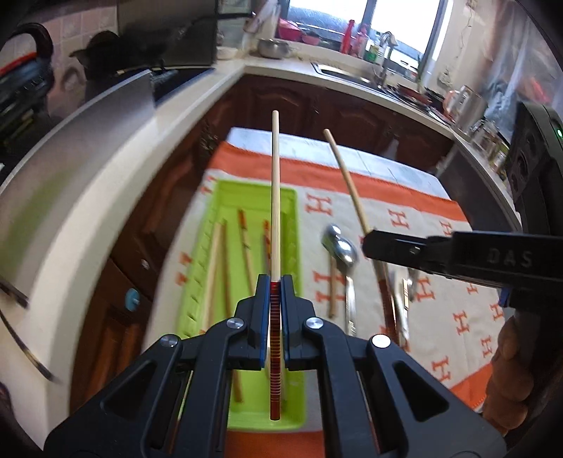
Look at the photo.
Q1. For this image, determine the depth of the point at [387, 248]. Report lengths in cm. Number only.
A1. 11.7

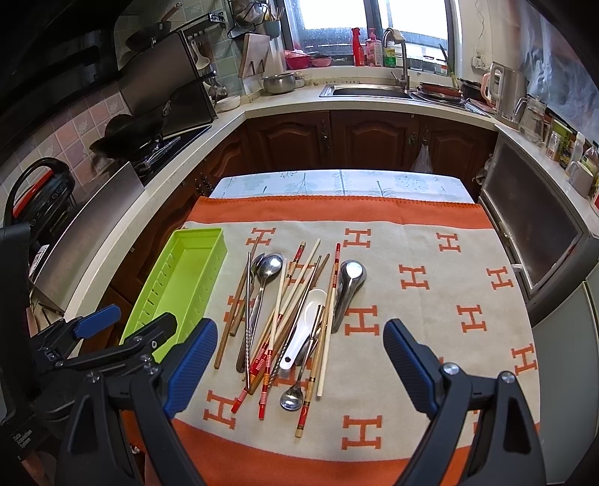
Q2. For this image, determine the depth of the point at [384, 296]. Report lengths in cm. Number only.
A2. 31.0

